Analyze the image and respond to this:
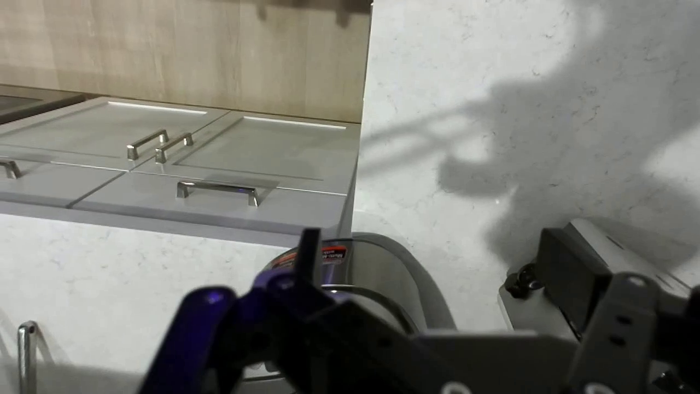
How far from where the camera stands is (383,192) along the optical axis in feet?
1.694

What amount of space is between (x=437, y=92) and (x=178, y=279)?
44.7 cm

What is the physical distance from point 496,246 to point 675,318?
1.438 feet

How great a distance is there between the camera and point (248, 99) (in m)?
1.392

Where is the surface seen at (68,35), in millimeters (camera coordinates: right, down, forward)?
(-958, -547, 1353)

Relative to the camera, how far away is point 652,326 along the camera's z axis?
89mm

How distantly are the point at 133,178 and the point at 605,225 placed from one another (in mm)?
786

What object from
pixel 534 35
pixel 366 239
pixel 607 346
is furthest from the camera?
pixel 366 239

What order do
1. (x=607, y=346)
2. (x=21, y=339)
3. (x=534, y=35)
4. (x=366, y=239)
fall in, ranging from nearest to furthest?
(x=607, y=346)
(x=534, y=35)
(x=366, y=239)
(x=21, y=339)

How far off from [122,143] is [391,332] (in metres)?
1.030

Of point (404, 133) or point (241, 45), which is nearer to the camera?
point (404, 133)

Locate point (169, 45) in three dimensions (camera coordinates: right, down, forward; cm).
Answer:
(-61.2, -51.0, 133.9)

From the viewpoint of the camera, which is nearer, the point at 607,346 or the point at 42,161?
the point at 607,346

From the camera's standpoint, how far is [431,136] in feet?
1.582

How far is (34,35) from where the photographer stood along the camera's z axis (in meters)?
1.363

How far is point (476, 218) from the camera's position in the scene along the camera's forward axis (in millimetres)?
522

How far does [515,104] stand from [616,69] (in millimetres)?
107

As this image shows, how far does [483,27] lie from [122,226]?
53.4cm

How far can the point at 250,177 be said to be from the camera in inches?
31.95

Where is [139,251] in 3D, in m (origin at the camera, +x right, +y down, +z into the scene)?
(-0.305, 0.077, 0.574)

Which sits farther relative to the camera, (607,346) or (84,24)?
(84,24)

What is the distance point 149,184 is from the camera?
29.11 inches

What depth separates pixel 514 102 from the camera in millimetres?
459
